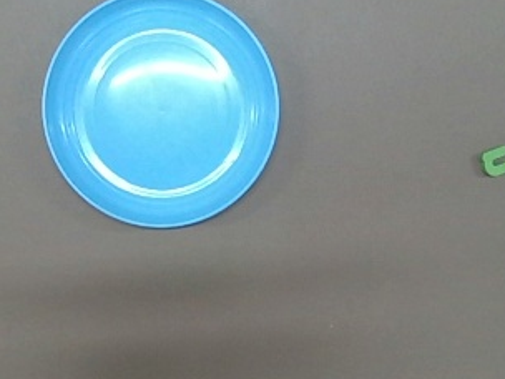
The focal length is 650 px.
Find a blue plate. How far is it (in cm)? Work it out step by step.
Position in the image: (160, 88)
Opposite edges: (44, 108), (278, 108)
Span in pixels = 278 - 44 = 234 px
True span ≈ 19.6 cm
Depth = focal length × true span / span in pixels = 650 × 19.6 / 234 = 54.4 cm
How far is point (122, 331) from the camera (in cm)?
58.2
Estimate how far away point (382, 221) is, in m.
0.571
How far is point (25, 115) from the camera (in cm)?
56.0
